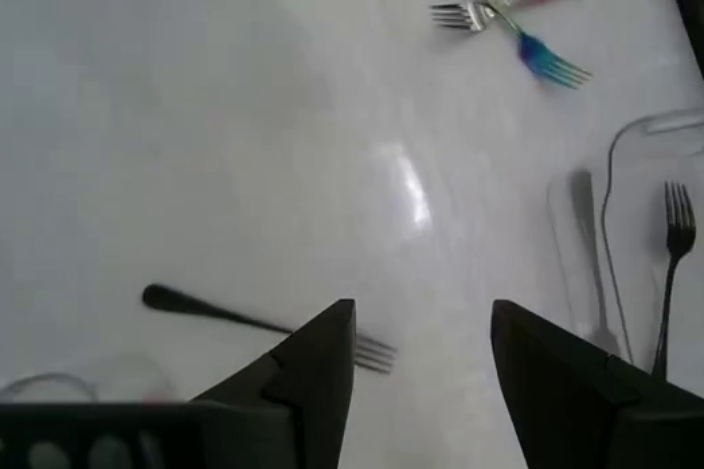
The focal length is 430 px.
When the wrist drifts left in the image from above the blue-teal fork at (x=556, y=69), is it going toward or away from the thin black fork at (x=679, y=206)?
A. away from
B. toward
A
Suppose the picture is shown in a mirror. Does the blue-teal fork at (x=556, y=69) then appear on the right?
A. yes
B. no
B
